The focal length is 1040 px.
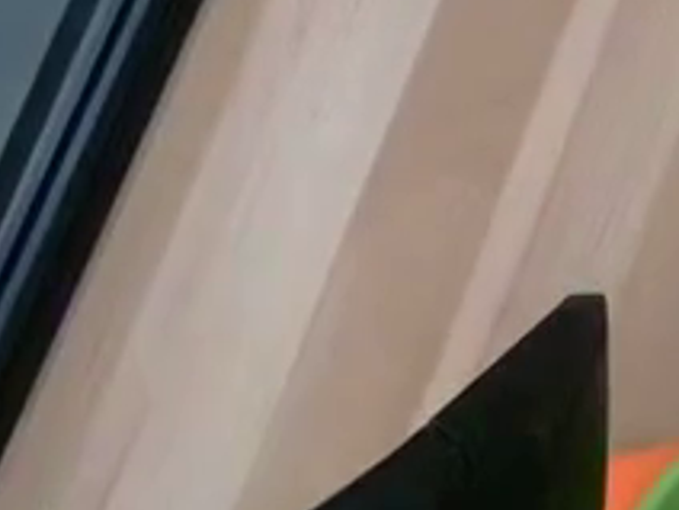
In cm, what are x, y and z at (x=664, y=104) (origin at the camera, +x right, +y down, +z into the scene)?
(8.9, -4.1, 27.3)

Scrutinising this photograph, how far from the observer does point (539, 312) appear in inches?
11.11

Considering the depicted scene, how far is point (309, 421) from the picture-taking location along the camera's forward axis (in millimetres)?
320

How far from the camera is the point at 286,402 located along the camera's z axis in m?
0.326

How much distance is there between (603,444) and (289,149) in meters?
0.267

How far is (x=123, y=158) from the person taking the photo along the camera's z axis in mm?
388

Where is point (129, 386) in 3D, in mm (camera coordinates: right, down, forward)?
(-64, 41, 365)

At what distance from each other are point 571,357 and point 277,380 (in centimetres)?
24.8

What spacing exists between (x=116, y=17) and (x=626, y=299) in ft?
0.699

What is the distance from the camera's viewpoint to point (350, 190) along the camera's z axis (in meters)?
0.330

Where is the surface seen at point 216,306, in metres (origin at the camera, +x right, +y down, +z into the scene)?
(-0.036, 0.016, 0.352)

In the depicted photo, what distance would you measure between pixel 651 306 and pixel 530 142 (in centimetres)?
6.2

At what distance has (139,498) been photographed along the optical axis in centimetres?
35.1

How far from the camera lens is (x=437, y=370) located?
0.298m

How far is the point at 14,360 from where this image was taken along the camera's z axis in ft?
1.272

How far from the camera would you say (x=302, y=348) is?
0.327 m

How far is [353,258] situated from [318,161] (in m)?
0.036

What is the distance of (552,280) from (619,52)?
0.223 feet
